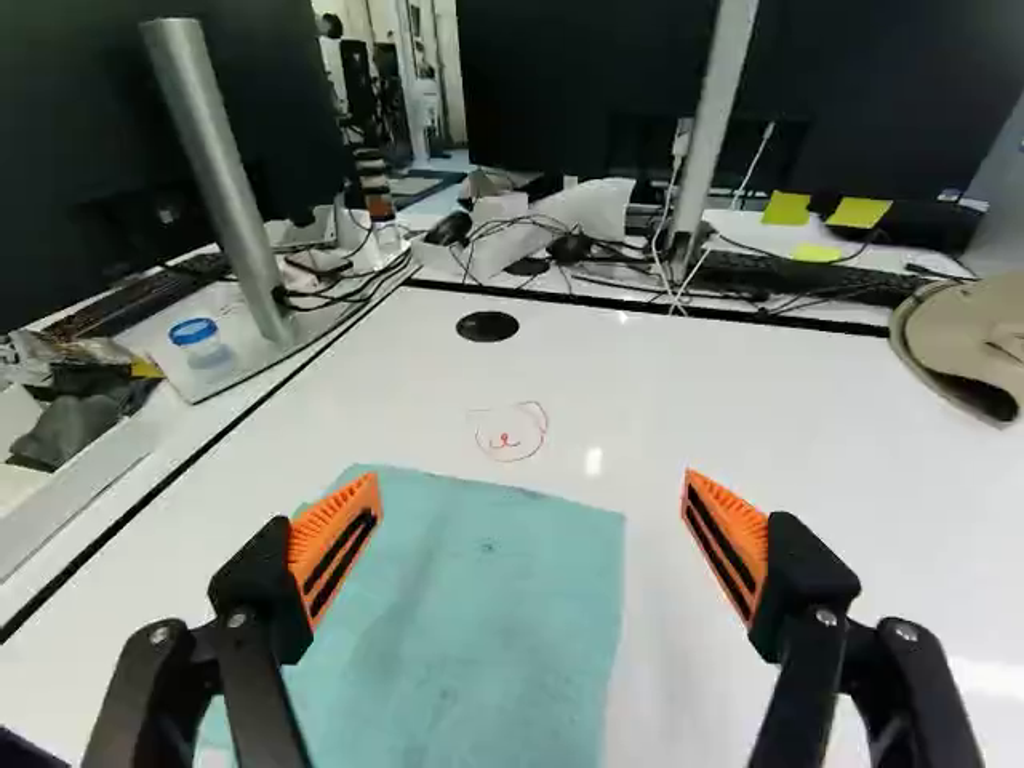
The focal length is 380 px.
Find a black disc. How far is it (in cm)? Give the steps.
Location: (482, 327)
Endpoints: (456, 327), (519, 327)
Size in the image = 519 - 456 = 63 px
Physical size ~ 8.7 cm
Depth = focal length * physical size / size in the image = 380 * 8.7 / 63 = 52.5 cm
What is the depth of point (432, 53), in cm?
639.5
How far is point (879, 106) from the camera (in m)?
0.486
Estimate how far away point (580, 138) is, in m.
0.600
